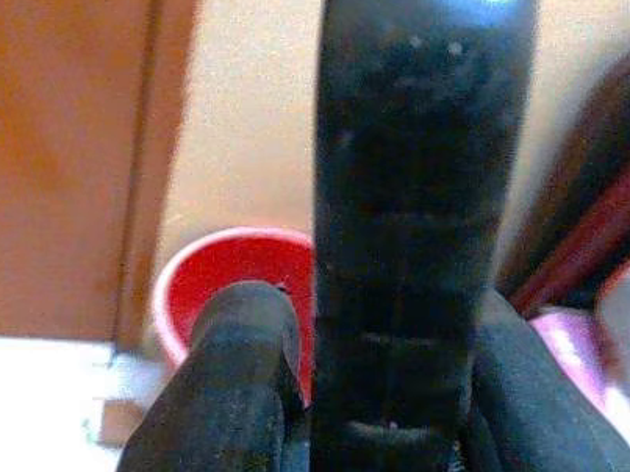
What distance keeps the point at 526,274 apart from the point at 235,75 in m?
0.426

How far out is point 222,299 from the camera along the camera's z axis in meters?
0.087

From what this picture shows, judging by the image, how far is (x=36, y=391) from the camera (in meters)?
0.831

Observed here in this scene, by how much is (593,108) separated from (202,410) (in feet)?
2.221

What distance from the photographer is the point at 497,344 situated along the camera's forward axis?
7.4 cm

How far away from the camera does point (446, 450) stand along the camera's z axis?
6.3 centimetres

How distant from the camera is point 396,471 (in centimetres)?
6.2

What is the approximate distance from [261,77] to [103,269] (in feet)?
1.102

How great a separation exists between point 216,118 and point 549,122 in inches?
14.41

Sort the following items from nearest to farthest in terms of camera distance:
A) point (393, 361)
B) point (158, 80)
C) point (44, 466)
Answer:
point (393, 361), point (158, 80), point (44, 466)

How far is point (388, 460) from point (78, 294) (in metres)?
0.822

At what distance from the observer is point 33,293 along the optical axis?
0.806m

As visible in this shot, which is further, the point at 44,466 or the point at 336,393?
the point at 44,466

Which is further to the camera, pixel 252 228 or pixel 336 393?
pixel 252 228

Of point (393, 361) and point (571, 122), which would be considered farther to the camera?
point (571, 122)

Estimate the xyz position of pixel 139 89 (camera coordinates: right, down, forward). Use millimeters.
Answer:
(-172, -144, 626)

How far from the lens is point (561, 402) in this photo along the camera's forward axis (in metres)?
0.065

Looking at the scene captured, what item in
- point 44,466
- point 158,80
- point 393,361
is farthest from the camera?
point 44,466

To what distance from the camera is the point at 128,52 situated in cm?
59.7

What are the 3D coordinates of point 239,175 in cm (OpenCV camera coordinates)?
(-8.5, -6.8, 71.7)

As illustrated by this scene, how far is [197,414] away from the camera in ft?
0.204

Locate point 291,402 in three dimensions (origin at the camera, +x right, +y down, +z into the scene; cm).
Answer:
(-0.3, 1.9, 7.3)

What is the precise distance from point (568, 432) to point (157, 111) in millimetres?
624
